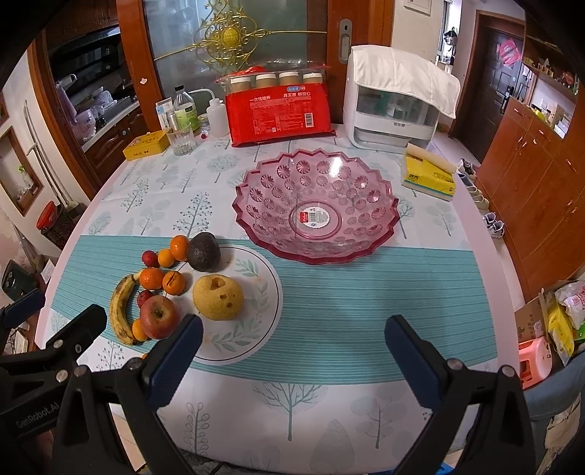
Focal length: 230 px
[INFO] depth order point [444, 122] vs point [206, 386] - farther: point [444, 122]
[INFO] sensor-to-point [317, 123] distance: 549mm
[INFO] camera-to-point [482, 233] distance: 389mm
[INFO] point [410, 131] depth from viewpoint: 467mm
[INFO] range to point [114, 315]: 275mm
